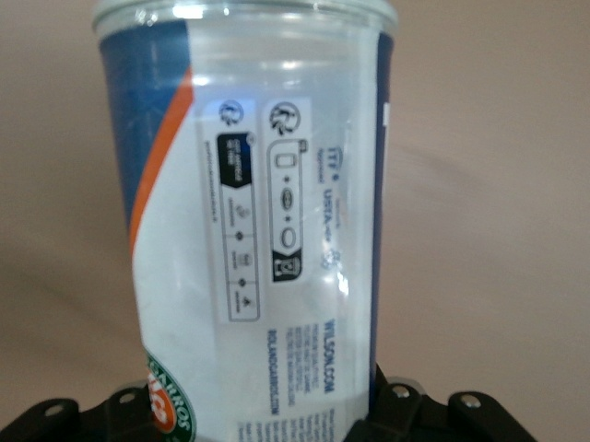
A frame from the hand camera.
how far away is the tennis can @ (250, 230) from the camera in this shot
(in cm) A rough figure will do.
roughly 8 centimeters
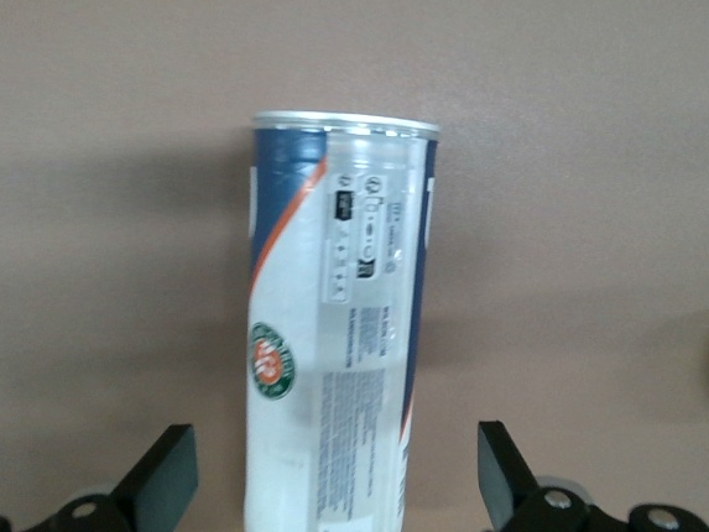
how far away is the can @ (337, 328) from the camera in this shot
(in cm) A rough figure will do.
roughly 17 centimeters
